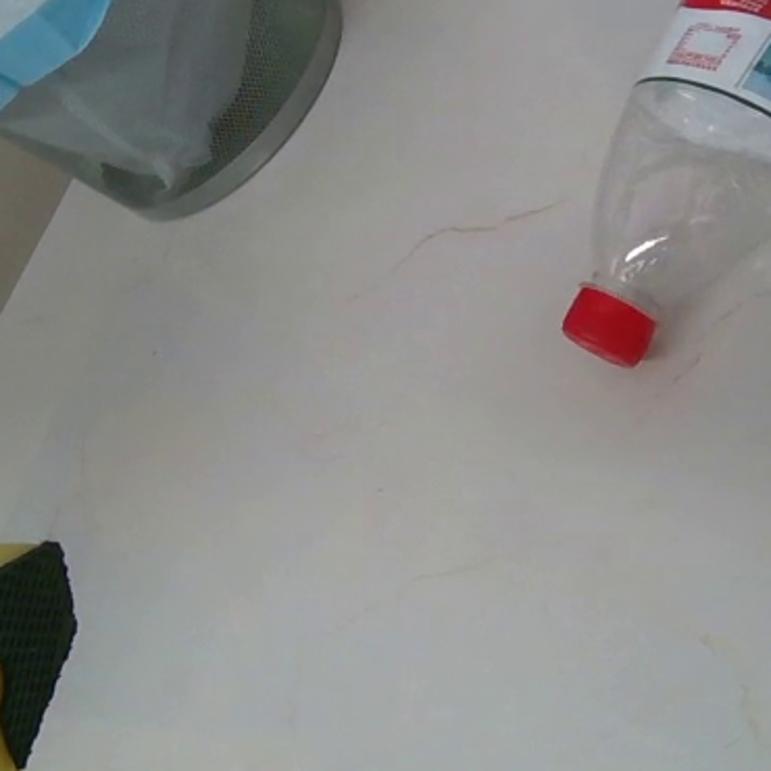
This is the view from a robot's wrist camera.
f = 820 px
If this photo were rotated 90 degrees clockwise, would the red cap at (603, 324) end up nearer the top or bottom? bottom
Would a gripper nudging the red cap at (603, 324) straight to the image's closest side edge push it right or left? right
